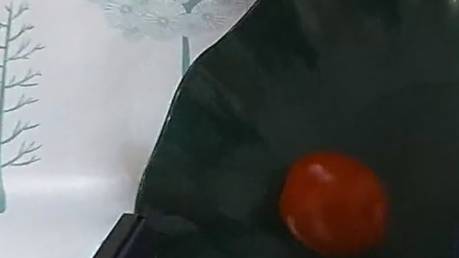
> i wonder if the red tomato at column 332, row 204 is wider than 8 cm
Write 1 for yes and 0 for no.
0
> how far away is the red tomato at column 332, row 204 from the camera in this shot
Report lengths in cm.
14.8 cm
